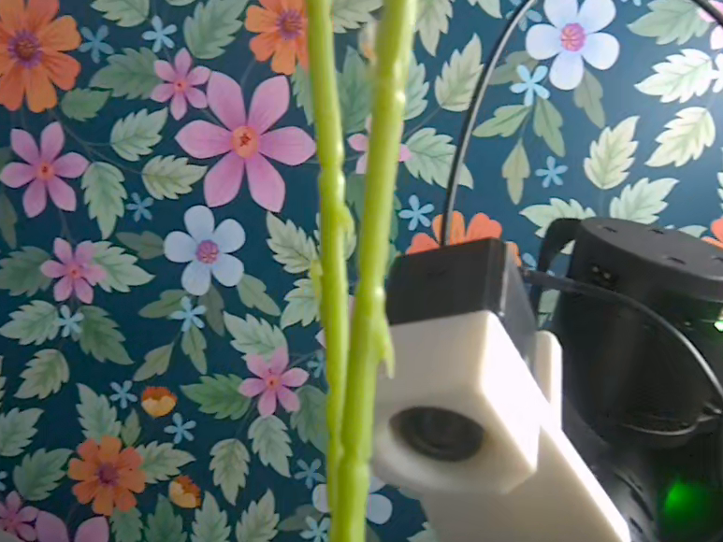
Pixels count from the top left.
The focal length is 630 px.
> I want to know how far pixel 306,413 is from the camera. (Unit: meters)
0.687 m
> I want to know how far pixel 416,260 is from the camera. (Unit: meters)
0.147 m
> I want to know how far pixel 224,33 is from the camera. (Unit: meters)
0.629 m
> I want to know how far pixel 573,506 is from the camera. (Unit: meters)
0.154 m
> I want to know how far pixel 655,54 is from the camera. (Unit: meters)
0.605 m
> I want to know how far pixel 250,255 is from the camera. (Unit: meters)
0.664 m
